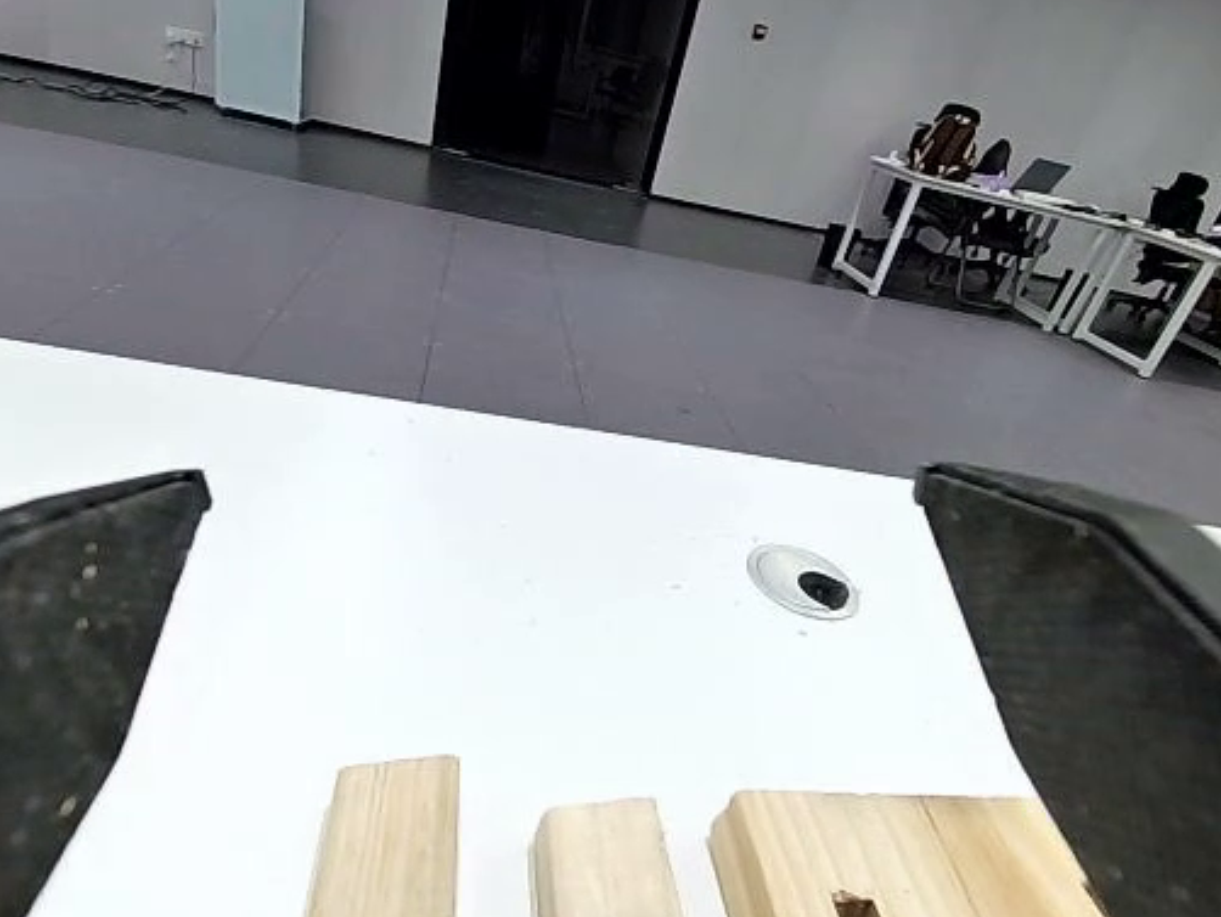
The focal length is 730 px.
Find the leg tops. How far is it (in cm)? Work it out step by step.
Pixel: (378, 908)
Opposite edges: (309, 889), (455, 894)
Size in pixels = √((455 − 309)² + (894 − 889)²) = 146 px
Physical size ≈ 3.9 cm
Depth = focal length × physical size ÷ size in pixels = 730 × 3.9 ÷ 146 = 19.5 cm
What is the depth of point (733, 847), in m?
0.240
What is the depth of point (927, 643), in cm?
39.5
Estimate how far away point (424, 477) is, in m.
0.426
